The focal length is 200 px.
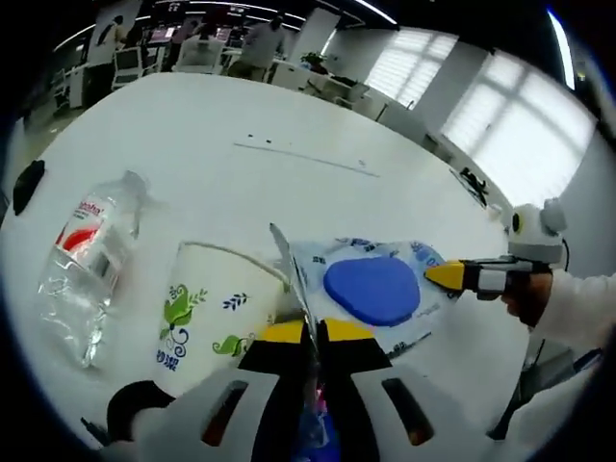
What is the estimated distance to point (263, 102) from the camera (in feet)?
1.50

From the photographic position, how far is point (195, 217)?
0.563ft

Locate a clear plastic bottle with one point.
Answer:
(91,260)

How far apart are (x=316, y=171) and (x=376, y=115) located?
3199mm

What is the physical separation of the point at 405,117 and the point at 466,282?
1720 millimetres

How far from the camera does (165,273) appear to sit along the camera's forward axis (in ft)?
0.41

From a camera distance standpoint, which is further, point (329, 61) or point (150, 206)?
point (329, 61)

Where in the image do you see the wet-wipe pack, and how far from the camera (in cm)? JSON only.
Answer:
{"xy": [375, 288], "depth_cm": 17.7}

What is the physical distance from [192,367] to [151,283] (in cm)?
7.2

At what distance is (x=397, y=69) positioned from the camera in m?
2.72

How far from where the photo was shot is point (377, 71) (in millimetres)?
3176

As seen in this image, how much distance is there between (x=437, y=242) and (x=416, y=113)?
3.14m

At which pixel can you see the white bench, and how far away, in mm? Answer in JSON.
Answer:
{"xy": [289, 135], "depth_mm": 364}

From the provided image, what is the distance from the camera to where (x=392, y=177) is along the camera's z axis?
1.427 feet

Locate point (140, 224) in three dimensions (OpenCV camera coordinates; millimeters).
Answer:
(-162, -5, 137)

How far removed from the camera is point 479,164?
170.3cm

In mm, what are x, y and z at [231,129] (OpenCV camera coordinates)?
(-145, -174, 302)

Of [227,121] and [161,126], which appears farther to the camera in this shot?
[227,121]

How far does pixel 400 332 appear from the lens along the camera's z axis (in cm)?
16.0

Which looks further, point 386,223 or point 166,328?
point 386,223

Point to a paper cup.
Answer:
[212, 309]
